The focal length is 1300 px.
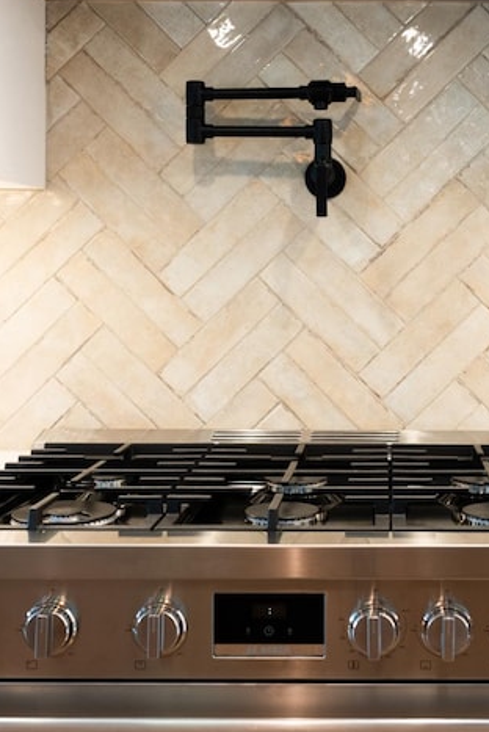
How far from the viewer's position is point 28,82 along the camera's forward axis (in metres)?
2.11

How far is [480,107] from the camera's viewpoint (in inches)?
86.1

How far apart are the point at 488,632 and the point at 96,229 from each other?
1.07 metres

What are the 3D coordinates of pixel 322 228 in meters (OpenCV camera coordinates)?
(0.13, -0.23, 2.19)

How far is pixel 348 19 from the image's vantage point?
7.22 feet

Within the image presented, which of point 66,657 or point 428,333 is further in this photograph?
point 428,333

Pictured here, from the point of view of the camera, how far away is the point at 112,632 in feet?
4.77

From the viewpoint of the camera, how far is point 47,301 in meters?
2.21

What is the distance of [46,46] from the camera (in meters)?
2.22

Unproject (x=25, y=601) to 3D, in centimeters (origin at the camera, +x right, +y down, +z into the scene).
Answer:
(-25, 27, 146)

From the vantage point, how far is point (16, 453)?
219 cm

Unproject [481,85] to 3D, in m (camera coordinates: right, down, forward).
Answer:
(0.39, -0.46, 2.19)

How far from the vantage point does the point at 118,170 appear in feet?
7.25

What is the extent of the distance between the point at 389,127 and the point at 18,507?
3.07 feet

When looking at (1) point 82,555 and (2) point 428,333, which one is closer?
(1) point 82,555

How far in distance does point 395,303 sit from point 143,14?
0.63 meters

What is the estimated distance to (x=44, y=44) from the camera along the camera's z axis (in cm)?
222

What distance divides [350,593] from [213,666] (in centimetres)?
18

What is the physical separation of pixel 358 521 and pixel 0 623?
45 cm

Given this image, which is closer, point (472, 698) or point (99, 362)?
point (472, 698)

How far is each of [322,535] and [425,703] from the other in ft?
0.73
